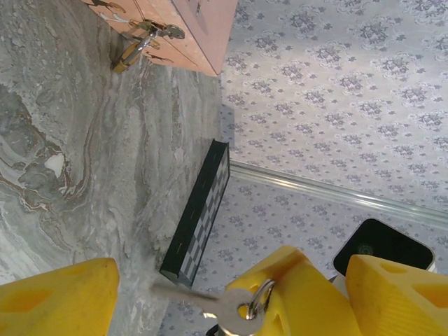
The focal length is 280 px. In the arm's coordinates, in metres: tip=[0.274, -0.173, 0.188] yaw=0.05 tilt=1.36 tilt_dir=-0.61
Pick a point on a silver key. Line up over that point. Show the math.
Silver key: pixel (221, 307)
Spot straight below the gripper: (231, 271)
Error right in the image ≈ -0.012 m
Error up in the image ≈ 0.010 m, ignoring height (the point only appears below the landing spot because of the viewpoint)
Image right, in the arm's axes = (cos(yaw), sin(yaw)) = (cos(0.05), sin(0.05)) = (0.999, 0.050)
Image up, in the arm's axes = (-sin(yaw), cos(yaw)) = (-0.050, 0.999)
Move = error right * image right + error up * image up = -0.012 * (0.999, 0.050) + 0.010 * (-0.050, 0.999) = (-0.012, 0.009) m
Target = tip + move = (0.274, -0.173) + (-0.012, 0.009) = (0.262, -0.164) m
Length of the move = sqrt((-0.012)^2 + 0.009^2) = 0.015 m
Lined up already (within 0.02 m)? 0.015 < 0.02, so yes
